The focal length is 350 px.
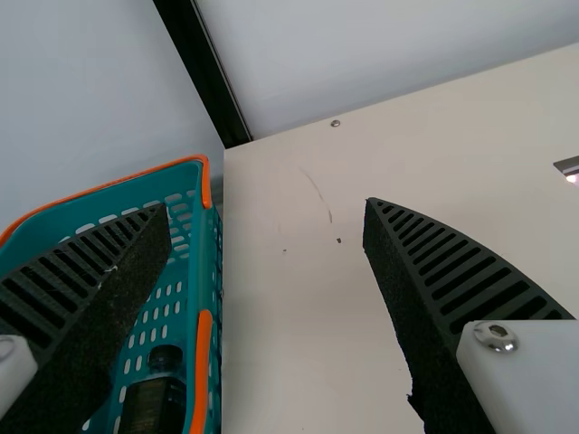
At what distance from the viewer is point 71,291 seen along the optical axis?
0.272 ft

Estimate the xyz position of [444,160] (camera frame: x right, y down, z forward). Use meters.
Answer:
(0.183, -0.060, 0.414)

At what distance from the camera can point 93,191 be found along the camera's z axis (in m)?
0.484

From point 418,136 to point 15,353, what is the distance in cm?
46.3

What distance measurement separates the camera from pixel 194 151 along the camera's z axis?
0.611m

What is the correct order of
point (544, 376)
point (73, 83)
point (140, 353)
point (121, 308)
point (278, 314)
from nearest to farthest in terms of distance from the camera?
point (544, 376)
point (121, 308)
point (278, 314)
point (140, 353)
point (73, 83)

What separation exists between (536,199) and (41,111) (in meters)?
0.666

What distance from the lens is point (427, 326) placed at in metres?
0.083

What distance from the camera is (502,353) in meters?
0.065

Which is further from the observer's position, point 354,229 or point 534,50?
point 534,50

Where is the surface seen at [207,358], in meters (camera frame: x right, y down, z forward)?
(-0.059, 0.105, 0.251)

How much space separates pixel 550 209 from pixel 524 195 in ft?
0.086

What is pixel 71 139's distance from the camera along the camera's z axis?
56.9cm

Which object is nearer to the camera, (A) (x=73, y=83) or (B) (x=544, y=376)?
(B) (x=544, y=376)

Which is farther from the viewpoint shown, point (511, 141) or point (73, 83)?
point (73, 83)

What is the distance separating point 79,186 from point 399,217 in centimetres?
66.5

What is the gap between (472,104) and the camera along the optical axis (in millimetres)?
470

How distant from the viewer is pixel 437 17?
0.504m

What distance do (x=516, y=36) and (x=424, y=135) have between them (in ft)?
0.837

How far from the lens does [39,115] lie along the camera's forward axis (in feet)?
1.760

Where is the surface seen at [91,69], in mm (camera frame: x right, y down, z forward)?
(-283, -203, 500)

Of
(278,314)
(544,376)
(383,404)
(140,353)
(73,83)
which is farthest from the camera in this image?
(73,83)

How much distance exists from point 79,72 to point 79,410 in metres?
0.550
